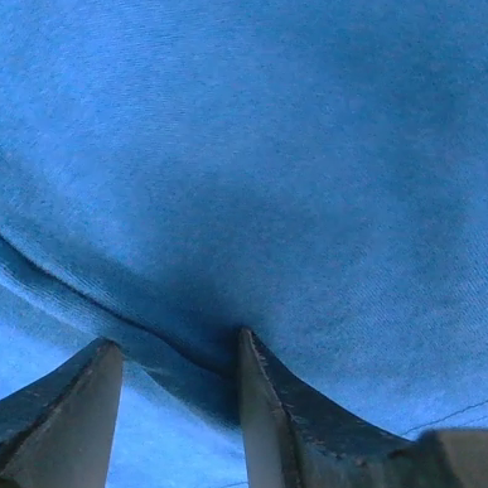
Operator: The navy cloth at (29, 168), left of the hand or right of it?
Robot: left
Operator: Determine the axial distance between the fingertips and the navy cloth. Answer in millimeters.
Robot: 19
